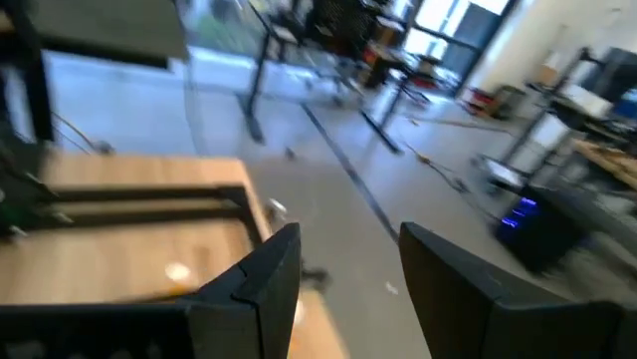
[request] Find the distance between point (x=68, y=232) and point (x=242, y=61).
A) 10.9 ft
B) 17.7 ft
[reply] A) 10.9 ft
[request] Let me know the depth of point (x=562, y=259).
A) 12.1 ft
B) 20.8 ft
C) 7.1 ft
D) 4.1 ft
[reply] C) 7.1 ft
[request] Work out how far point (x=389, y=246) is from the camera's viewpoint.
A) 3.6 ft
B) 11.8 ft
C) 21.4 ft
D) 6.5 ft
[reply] D) 6.5 ft
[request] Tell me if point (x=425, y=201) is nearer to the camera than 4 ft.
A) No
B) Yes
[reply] A) No
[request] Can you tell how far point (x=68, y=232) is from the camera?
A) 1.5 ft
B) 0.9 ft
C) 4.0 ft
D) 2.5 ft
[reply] A) 1.5 ft
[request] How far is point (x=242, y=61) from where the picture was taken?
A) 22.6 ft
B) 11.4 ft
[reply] B) 11.4 ft
